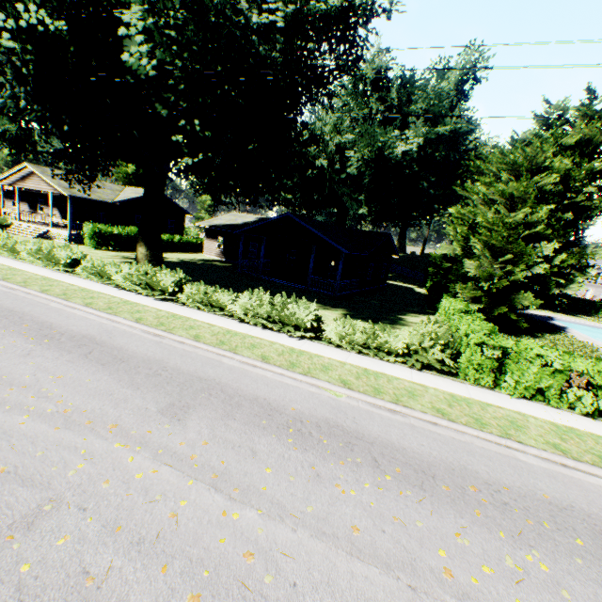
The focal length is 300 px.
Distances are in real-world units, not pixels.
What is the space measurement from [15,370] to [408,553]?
8.91 m

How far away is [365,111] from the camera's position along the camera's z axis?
36.4m

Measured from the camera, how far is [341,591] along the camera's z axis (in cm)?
364

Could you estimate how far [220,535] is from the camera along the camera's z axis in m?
4.06

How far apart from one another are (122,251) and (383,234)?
25.7m

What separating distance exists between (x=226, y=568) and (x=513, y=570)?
3.98 m

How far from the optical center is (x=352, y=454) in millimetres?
6062

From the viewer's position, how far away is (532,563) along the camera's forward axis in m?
4.38

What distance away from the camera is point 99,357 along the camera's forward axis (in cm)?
827

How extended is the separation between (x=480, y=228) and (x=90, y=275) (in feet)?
79.2

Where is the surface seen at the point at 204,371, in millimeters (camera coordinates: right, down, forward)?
(-2725, 1981, 8508)

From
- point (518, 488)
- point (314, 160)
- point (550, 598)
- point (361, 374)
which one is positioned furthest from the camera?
point (314, 160)

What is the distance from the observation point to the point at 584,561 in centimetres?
456

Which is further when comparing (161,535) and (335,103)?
(335,103)

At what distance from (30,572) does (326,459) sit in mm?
4289

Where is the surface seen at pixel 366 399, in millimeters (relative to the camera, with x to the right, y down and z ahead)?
(1795, 2699, 8266)

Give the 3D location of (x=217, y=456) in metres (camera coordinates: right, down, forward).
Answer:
(-1.50, 2.81, 5.44)

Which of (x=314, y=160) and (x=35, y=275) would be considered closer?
(x=35, y=275)

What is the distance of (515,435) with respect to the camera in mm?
7543

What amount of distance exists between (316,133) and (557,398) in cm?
3567

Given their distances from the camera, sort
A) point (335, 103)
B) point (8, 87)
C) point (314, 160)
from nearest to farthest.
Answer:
point (8, 87) → point (314, 160) → point (335, 103)

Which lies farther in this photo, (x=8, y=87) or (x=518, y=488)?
(x=8, y=87)

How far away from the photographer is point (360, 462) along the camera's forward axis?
19.3ft
